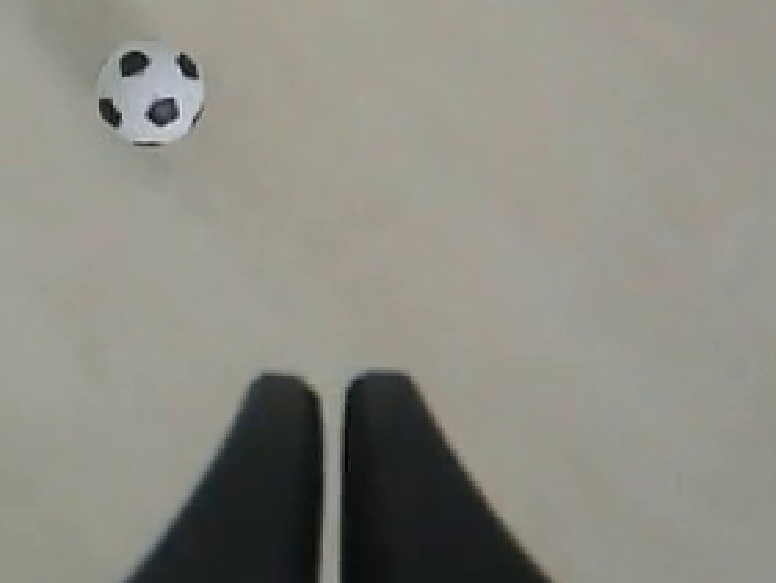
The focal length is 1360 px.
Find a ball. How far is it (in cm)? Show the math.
Location: (147, 87)
Opposite edges: (98, 93), (202, 93)
Size in pixels = 202 - 98 = 104 px
True size ~ 3.3 cm
Distance = focal length * true size / size in pixels = 1360 * 3.3 / 104 = 43.2 cm
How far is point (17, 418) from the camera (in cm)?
42.1
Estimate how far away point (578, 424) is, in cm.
41.4
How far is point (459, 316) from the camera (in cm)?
42.9
